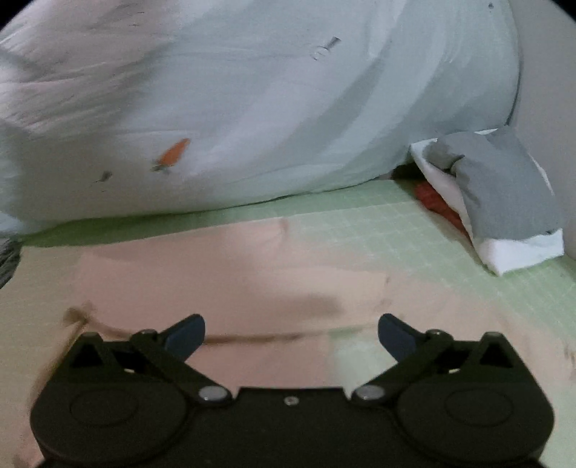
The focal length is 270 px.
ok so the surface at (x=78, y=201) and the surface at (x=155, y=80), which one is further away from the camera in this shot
The surface at (x=78, y=201).
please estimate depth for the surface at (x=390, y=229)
41.9cm.
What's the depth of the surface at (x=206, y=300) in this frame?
29.5cm.
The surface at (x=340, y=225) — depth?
43.5cm.
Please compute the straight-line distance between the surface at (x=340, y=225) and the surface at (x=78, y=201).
47.9cm.
